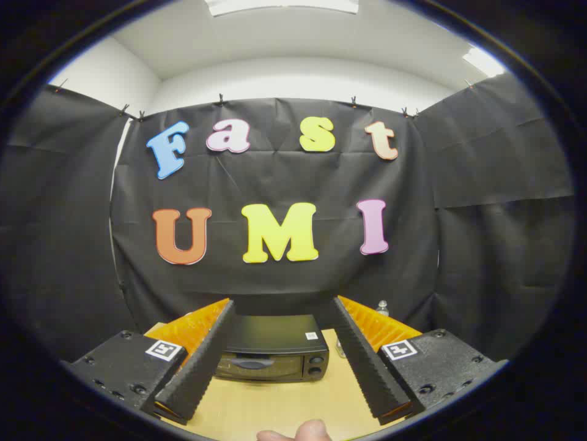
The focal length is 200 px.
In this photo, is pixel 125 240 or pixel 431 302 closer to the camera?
pixel 125 240

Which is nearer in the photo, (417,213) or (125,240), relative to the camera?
(125,240)

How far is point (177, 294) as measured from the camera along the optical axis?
2.447ft

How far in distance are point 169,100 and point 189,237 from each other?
1.138 meters

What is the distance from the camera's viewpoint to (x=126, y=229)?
2.375 ft

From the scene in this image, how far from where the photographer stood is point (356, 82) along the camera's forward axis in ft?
3.549

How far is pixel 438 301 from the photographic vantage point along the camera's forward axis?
846 millimetres

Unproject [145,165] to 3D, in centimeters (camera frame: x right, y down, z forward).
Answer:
(-82.4, -36.0, 83.0)

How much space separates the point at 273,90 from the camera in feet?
3.214

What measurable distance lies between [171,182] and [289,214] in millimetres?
638

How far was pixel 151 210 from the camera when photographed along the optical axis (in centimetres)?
80.7

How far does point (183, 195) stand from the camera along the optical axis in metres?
0.855

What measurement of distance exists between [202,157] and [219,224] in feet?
1.372

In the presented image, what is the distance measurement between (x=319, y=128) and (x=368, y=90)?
0.694 meters

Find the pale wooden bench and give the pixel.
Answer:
(268,410)

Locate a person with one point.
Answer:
[302, 433]

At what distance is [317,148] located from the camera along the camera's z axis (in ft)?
3.128

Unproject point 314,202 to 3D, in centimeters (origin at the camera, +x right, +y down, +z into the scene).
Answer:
(10.1, -9.9, 93.8)
